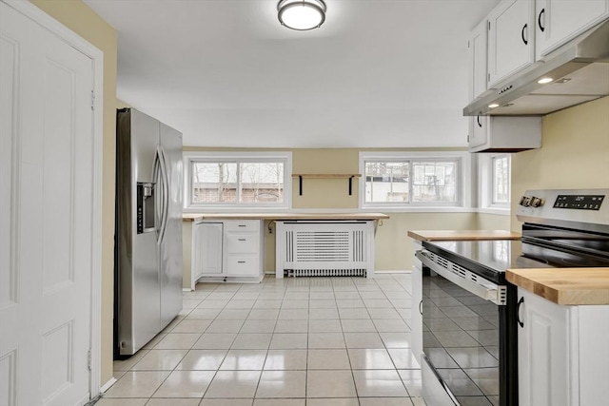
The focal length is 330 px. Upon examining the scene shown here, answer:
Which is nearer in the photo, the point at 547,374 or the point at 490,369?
the point at 547,374

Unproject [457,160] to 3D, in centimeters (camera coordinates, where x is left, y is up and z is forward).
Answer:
(-244, 68, 522)

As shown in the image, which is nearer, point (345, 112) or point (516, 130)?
point (516, 130)

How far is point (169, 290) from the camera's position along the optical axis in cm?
294

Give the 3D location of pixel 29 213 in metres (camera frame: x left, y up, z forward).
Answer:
(1.21, -0.05, 1.44)

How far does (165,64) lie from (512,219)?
9.68 ft

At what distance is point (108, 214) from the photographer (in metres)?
2.04

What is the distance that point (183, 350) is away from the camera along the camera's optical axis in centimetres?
254

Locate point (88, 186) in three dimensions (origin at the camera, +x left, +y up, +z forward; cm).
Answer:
(121, 9, 183)

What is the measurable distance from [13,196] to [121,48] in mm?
1511

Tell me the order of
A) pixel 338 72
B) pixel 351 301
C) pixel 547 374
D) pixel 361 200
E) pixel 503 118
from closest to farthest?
1. pixel 547 374
2. pixel 503 118
3. pixel 338 72
4. pixel 351 301
5. pixel 361 200

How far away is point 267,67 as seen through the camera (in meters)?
2.68

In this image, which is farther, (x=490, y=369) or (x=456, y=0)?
(x=456, y=0)

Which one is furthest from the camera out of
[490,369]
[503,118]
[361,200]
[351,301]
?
[361,200]

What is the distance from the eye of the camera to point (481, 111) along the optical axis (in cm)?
195

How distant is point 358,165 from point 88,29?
3.93 metres

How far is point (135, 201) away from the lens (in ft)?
7.75

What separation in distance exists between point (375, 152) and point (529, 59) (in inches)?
140

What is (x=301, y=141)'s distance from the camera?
4.93 m

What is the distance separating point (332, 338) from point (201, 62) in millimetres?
2492

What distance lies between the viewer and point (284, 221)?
483cm

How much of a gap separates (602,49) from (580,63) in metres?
0.08

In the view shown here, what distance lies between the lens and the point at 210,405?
6.07 ft
